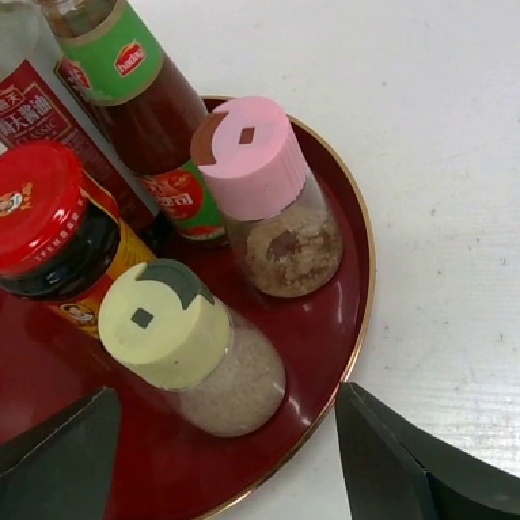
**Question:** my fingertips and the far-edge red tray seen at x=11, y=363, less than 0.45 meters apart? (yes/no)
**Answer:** yes

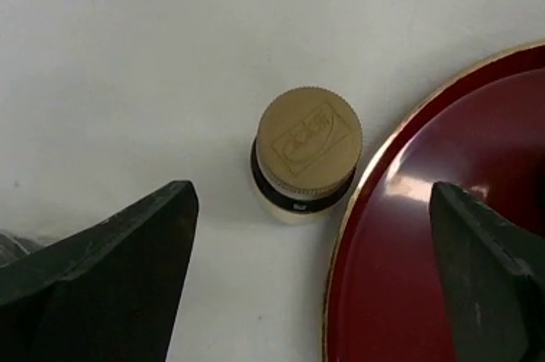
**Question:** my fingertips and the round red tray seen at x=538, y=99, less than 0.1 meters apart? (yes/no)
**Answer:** no

